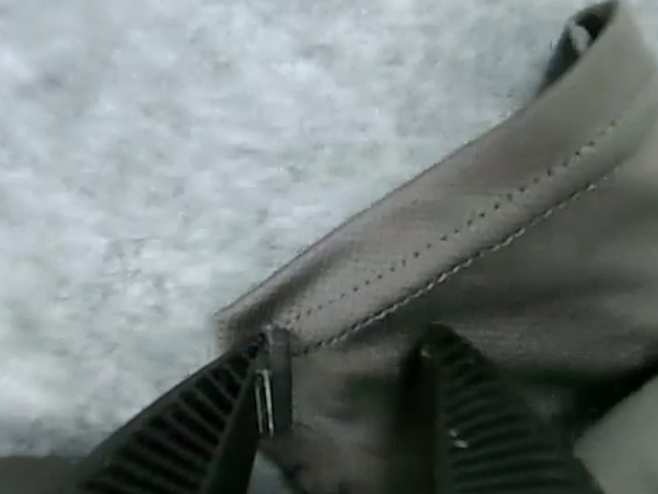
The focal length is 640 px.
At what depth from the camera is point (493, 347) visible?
0.127m

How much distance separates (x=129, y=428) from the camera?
96 mm

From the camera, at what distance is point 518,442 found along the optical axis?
0.095 metres

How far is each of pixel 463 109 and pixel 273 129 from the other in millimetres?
35

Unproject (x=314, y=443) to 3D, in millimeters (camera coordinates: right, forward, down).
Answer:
(-3, 125, 38)

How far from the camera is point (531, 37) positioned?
0.117m

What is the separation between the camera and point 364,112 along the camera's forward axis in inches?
4.43

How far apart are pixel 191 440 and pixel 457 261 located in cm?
5.5

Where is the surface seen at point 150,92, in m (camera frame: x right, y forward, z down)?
(-0.029, 0.103, -0.025)

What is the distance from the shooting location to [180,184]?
0.108 m

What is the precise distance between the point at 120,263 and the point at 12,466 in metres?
0.039

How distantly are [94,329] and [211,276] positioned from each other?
0.86 inches

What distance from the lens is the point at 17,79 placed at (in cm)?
9.8

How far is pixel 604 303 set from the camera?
128mm

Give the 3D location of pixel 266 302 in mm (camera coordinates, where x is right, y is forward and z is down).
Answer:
(-11, 115, 10)

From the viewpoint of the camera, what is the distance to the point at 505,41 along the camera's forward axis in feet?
0.382

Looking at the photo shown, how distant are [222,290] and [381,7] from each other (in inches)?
2.19

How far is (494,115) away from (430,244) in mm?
26
